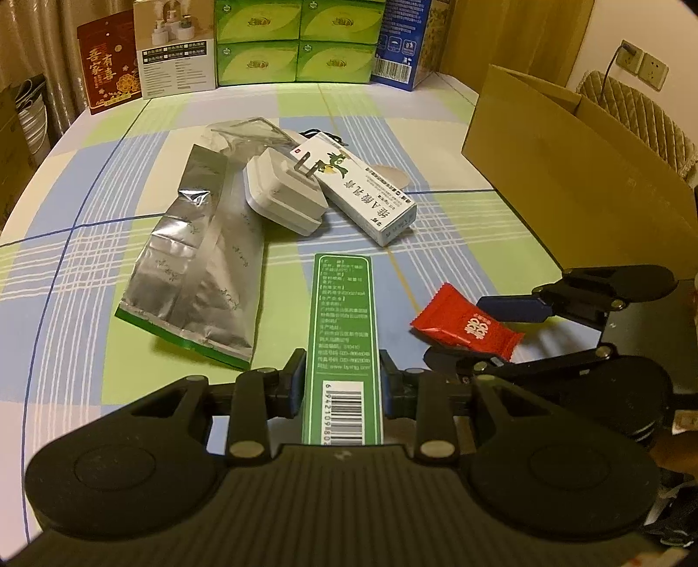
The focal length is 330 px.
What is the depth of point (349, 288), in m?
0.150
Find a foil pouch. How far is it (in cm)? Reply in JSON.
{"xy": [192, 292], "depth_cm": 16.7}
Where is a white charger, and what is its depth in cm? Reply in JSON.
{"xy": [279, 193], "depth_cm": 22.0}
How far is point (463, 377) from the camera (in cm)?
16.1
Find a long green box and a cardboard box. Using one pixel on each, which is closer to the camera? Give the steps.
Long green box: pixel (343, 410), depth ≈ 11.2 cm
Cardboard box: pixel (600, 199), depth ≈ 20.7 cm
Compare the depths: 11.2 < 20.7
Closer to the camera: long green box
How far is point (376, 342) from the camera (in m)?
0.132
